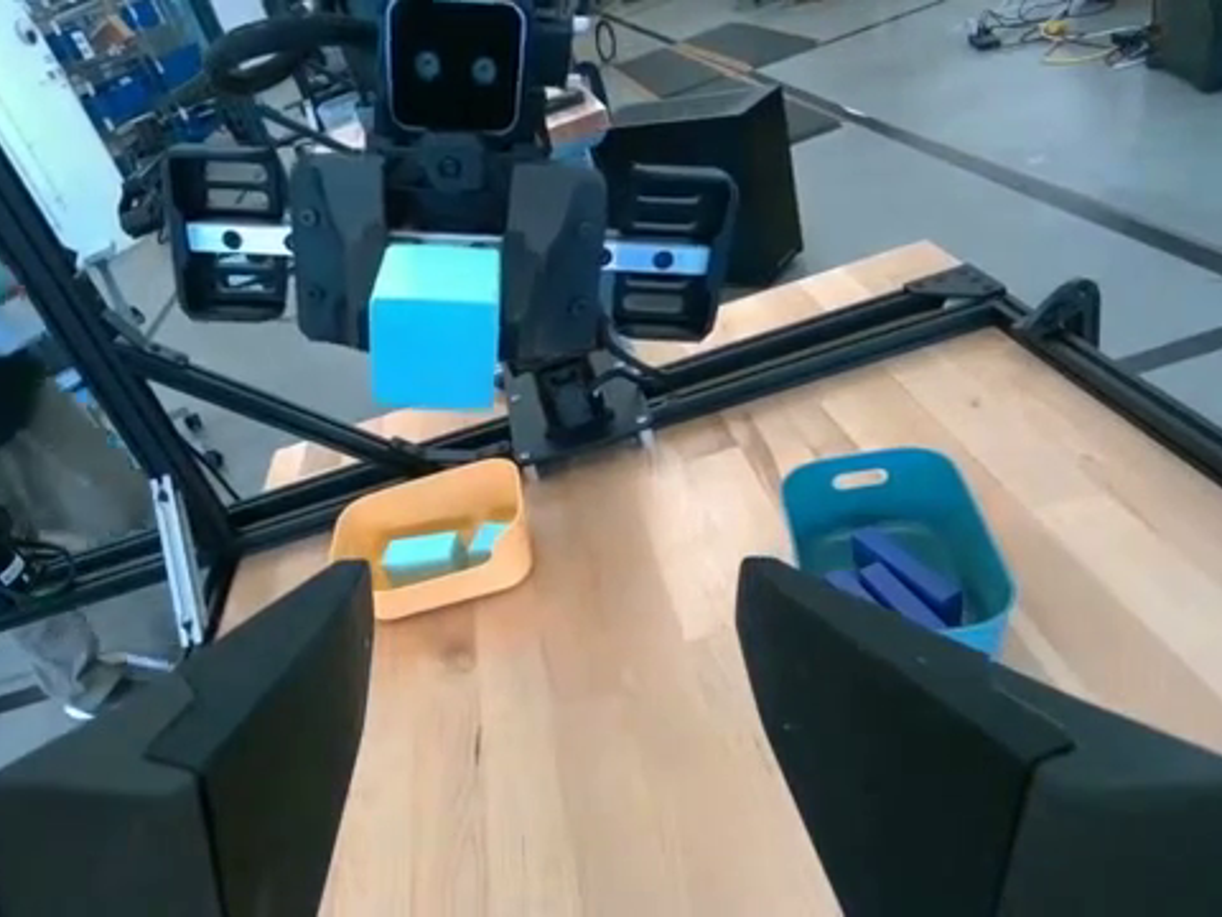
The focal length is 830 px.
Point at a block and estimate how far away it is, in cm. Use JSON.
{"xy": [877, 548], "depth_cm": 51.1}
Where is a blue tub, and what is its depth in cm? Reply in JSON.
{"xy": [897, 492], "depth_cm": 53.8}
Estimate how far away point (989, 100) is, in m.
3.346
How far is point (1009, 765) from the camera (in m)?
0.061
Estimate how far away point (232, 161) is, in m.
0.272
